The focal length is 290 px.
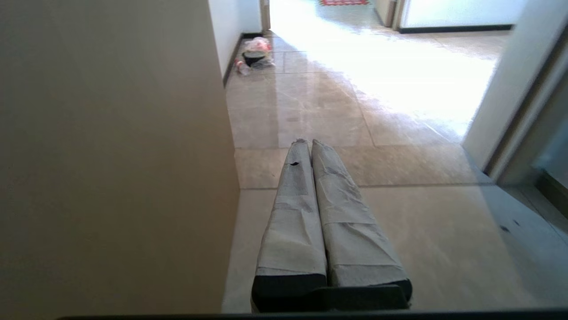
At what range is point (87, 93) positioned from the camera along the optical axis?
0.932ft

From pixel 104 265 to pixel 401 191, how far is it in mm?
962

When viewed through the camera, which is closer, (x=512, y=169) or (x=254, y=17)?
(x=512, y=169)

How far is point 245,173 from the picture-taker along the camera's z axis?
1151 millimetres

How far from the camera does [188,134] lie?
56.1 centimetres

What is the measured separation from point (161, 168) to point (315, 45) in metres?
2.13

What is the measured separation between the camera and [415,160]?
1.18 m

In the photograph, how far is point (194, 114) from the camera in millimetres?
600

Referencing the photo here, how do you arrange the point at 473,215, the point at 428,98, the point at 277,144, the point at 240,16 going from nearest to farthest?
the point at 473,215 < the point at 277,144 < the point at 428,98 < the point at 240,16

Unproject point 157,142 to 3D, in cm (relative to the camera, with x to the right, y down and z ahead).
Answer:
(-19.0, -3.3, 43.1)

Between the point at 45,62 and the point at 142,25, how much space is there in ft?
0.61

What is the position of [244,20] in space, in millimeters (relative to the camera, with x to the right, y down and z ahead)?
(-335, -1193, 2395)

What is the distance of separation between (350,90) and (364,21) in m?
1.56

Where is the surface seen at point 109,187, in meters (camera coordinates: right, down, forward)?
(-0.191, 0.025, 0.316)

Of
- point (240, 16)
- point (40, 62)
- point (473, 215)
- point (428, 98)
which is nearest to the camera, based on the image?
point (40, 62)

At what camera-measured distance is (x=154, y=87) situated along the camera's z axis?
0.43m

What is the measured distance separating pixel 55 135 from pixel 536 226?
3.985 feet

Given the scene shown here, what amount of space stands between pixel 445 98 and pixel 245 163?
45.59 inches

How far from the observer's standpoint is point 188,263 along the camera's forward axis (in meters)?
0.54

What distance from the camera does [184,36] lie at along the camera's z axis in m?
0.55

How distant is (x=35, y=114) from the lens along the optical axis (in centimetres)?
22.6

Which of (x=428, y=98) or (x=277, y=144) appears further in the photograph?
(x=428, y=98)

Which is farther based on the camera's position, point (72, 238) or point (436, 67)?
point (436, 67)
